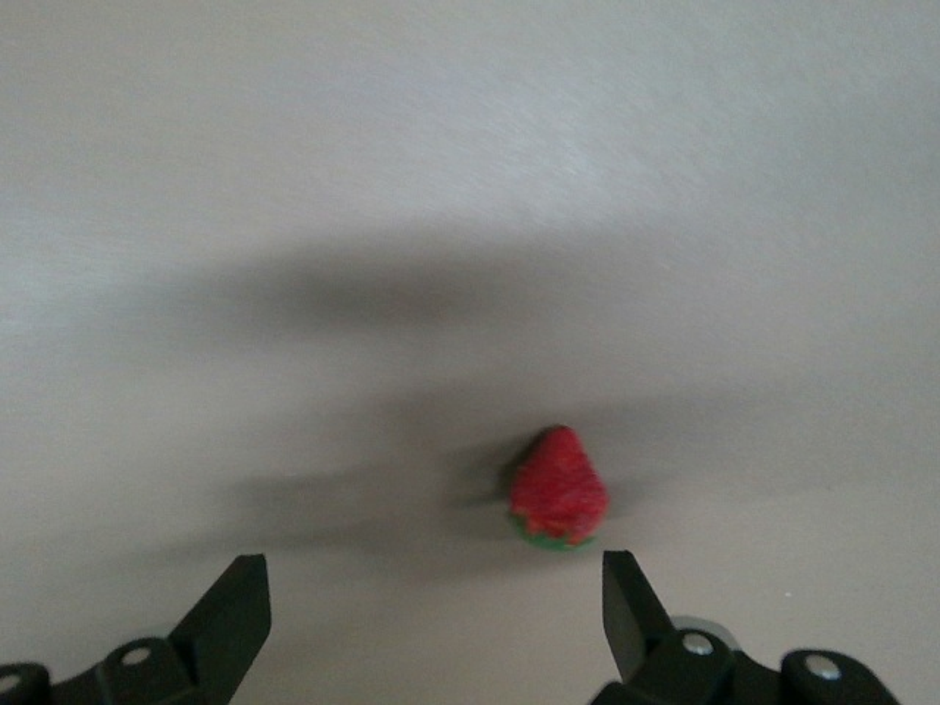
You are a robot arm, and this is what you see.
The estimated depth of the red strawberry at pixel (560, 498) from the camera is 17.4 centimeters.
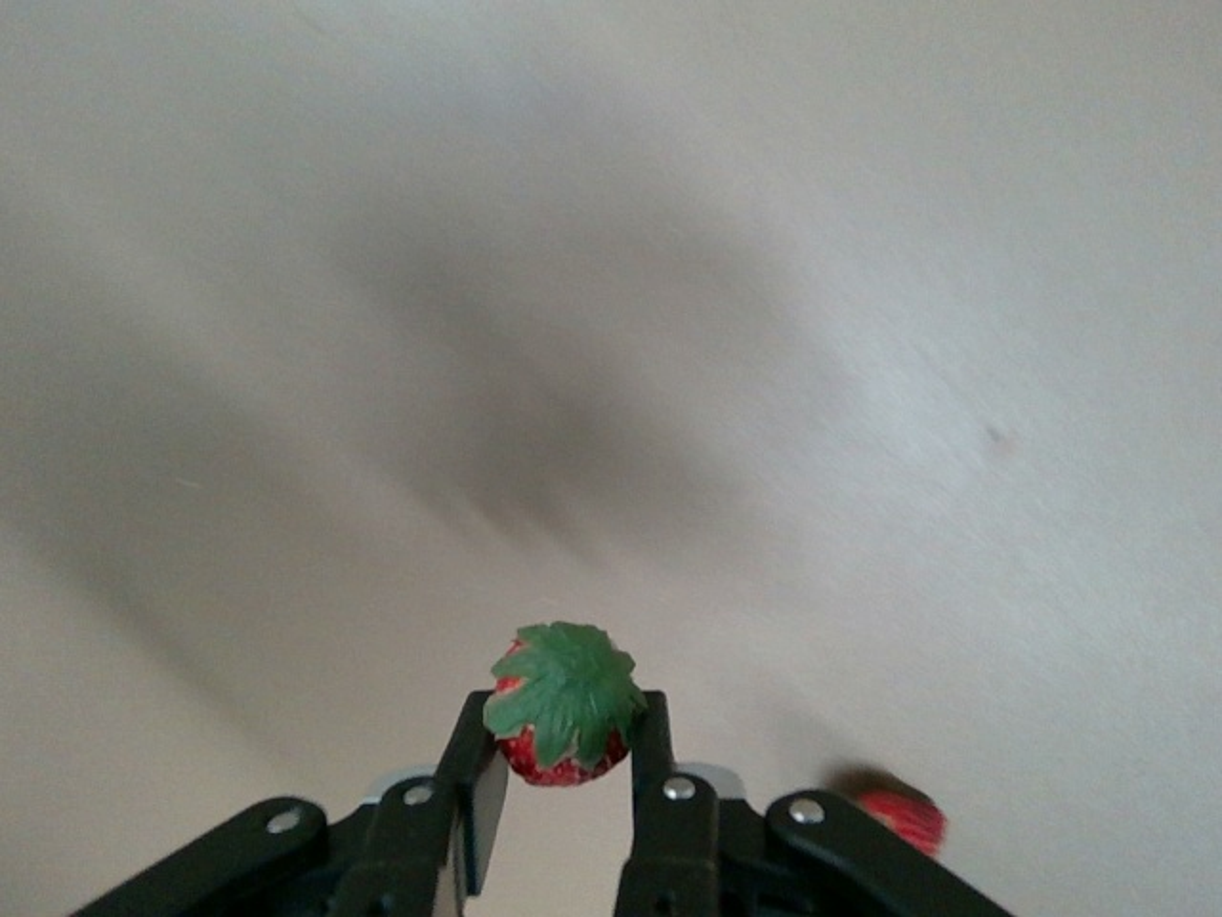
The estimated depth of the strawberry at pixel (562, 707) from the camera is 13.6 centimeters.
